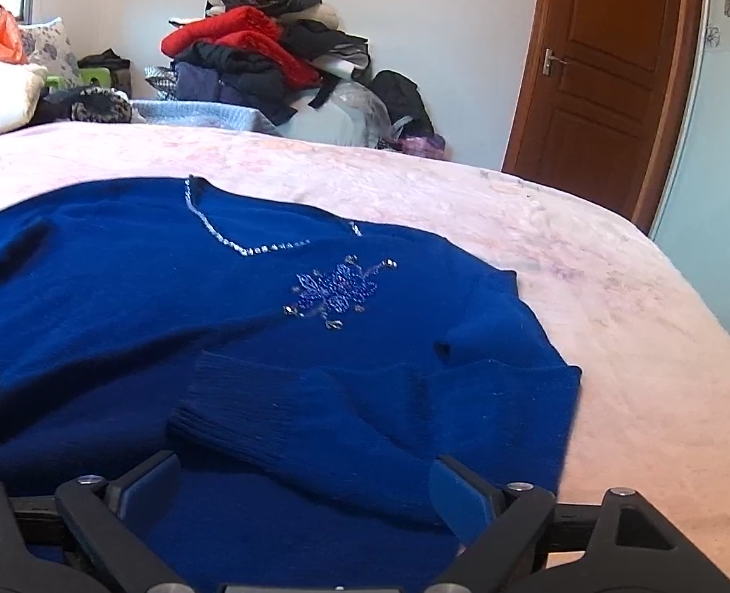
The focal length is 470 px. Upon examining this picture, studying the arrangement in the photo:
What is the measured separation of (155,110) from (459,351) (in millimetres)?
1115

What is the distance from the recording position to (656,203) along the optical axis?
129.6cm

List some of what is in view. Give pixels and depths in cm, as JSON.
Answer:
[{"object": "folded-in sleeve", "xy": [303, 431], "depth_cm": 23.2}]

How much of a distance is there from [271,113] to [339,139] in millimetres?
316

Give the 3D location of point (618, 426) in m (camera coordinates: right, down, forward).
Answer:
(0.176, 0.082, 0.283)

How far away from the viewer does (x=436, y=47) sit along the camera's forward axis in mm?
2225

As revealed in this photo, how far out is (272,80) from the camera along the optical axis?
1.80 metres

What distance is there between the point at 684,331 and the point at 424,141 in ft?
6.30

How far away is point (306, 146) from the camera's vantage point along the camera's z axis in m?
0.83

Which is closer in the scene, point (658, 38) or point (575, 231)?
point (575, 231)

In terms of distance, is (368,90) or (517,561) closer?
(517,561)

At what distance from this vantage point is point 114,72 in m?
2.36

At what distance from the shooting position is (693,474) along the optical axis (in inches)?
9.85

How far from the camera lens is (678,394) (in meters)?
0.33

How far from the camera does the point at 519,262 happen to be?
492 mm

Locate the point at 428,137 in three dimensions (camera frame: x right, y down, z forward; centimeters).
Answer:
(31.5, -77.2, 220.9)

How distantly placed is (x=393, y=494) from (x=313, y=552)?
0.05 metres

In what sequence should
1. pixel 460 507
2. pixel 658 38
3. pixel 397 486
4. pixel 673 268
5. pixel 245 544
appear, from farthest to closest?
pixel 658 38, pixel 673 268, pixel 397 486, pixel 245 544, pixel 460 507
